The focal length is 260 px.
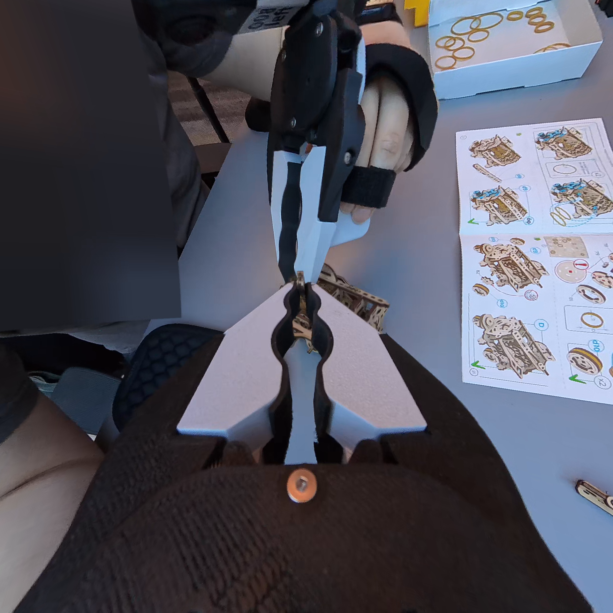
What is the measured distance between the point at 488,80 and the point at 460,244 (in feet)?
0.770

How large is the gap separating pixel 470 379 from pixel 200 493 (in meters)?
0.235

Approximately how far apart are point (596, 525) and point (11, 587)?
0.401 meters

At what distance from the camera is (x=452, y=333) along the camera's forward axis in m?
0.236

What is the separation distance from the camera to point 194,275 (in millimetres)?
337

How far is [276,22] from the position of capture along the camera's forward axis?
5.63 inches

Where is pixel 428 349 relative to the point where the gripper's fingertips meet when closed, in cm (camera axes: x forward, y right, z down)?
(8.3, 11.4, 5.3)

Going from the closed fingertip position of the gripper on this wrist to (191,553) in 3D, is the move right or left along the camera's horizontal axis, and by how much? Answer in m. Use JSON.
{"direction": "left", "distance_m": 0.017}

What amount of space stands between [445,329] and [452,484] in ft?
0.690

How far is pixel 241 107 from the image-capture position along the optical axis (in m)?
1.813

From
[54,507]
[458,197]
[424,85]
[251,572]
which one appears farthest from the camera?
[458,197]

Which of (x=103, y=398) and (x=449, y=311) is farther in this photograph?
(x=103, y=398)

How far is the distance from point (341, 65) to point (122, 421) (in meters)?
0.343

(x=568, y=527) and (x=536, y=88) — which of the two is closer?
(x=568, y=527)

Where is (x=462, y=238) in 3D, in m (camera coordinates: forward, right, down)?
(0.265, 0.161, -0.070)

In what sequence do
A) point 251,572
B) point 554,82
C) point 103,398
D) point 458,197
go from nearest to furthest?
point 251,572 < point 458,197 < point 554,82 < point 103,398

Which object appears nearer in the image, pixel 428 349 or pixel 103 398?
pixel 428 349

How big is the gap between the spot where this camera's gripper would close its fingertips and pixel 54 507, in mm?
263

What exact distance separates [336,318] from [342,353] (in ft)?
0.067

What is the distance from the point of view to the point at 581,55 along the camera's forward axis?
0.289 metres

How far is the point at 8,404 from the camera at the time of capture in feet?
0.681

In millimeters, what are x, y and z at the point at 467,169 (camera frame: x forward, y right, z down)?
(296, 186, -158)

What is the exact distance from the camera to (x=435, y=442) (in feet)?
0.201

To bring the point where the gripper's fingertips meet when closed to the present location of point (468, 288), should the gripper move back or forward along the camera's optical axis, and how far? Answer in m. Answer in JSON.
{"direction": "forward", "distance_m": 0.090}

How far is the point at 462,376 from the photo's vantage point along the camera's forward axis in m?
0.221

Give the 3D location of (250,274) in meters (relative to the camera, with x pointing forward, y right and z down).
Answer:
(0.317, -0.069, -0.039)

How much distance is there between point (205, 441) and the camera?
0.062 metres
